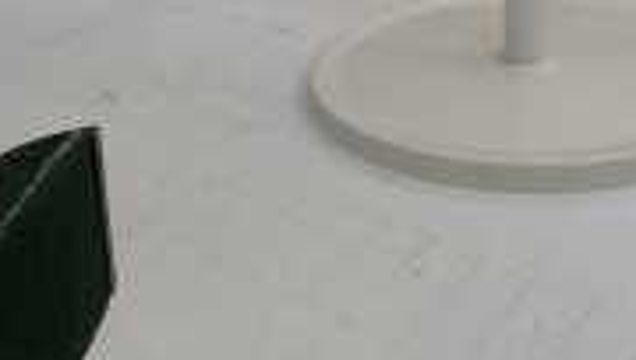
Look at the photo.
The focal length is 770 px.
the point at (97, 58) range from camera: 45.8 cm.
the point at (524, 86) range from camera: 34.0 cm.
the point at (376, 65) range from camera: 37.8 cm.
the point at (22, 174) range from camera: 8.5 cm.
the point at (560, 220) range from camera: 27.1 cm.
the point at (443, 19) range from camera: 42.5 cm.
